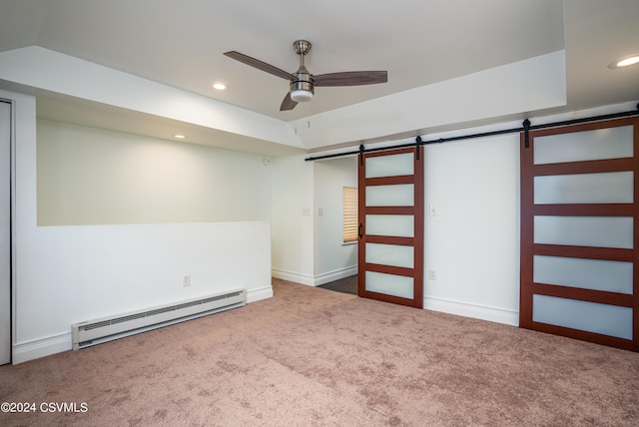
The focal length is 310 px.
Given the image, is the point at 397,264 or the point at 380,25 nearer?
the point at 380,25

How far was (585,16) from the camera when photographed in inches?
63.0

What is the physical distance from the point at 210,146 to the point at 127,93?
1963 mm

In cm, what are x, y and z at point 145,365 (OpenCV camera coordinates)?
(-147, 128, 260)

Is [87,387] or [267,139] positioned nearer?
[87,387]

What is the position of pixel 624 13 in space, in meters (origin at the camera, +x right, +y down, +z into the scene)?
(1.54, -1.01, 1.56)

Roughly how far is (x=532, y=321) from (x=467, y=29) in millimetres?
3017

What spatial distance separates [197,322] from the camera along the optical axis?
12.0ft

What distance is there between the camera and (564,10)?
5.14 feet

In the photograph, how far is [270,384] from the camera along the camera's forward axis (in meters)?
2.31

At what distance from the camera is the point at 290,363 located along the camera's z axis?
2635mm

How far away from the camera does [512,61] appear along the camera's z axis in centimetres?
294

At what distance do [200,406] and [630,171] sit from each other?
13.6 ft

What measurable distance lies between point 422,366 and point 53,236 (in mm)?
3505

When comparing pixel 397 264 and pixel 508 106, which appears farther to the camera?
pixel 397 264

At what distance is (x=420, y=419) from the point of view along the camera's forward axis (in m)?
1.93

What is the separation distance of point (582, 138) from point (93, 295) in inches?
203

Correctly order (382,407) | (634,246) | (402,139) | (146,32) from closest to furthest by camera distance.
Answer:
(382,407) < (146,32) < (634,246) < (402,139)

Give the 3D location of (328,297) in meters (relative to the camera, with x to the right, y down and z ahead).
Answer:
(0.14, 1.28, 4.69)

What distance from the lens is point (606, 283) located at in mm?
3004

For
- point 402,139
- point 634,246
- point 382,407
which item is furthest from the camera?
point 402,139

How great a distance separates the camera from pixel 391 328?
344 cm

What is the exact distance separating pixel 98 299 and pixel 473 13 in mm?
4161
